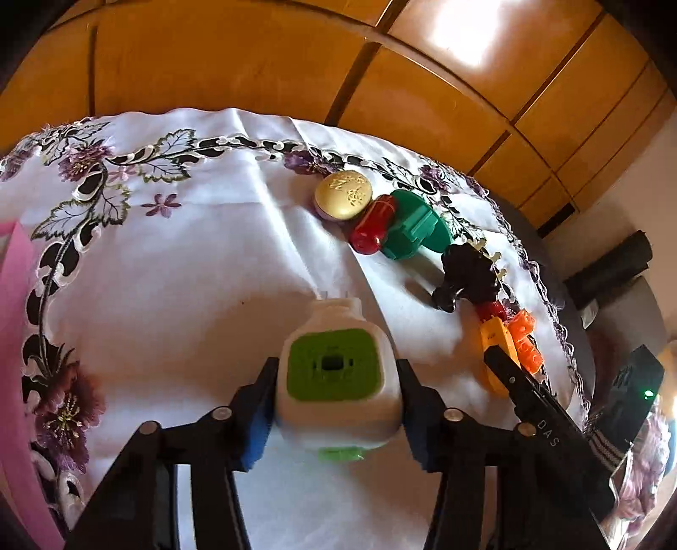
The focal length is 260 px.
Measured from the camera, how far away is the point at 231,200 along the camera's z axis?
0.546 feet

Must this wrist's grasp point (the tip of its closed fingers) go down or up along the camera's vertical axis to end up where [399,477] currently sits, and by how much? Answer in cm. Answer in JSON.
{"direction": "down", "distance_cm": 6.8}

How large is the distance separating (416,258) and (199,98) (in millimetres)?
349

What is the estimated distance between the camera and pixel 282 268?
15.7 centimetres

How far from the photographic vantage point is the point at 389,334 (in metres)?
0.166

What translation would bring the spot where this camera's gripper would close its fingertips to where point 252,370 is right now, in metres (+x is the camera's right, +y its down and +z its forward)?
(-0.041, 0.002, -0.011)

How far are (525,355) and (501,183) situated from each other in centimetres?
61.9

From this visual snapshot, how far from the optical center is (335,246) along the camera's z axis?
187 millimetres

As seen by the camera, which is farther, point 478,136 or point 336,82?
point 478,136

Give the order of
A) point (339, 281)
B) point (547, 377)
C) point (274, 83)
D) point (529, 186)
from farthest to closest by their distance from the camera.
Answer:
point (529, 186) > point (274, 83) > point (547, 377) > point (339, 281)

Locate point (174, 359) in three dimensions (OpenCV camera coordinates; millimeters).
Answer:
(-78, 31, 104)

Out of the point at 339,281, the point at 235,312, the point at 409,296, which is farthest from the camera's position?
the point at 409,296

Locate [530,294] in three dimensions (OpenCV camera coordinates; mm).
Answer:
(300, -3, 320)

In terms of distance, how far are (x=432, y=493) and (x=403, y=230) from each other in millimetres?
188

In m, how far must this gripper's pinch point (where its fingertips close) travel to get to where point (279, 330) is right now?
0.035

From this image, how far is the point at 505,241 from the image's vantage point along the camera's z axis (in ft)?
1.198

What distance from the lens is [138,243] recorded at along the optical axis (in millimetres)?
120

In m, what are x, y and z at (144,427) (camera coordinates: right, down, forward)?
(-0.064, 0.044, 0.061)

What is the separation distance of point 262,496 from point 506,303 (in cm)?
30.3

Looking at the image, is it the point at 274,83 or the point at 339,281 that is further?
the point at 274,83

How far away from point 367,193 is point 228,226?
11.8 cm

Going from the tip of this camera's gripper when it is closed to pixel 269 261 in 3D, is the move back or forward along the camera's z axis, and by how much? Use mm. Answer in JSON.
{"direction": "forward", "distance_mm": 25}

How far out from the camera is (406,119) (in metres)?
0.370

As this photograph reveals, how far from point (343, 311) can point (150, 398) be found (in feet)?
0.338

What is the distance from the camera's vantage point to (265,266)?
15.3 centimetres

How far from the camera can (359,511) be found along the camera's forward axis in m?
0.100

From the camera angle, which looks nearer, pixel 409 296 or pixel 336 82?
pixel 409 296
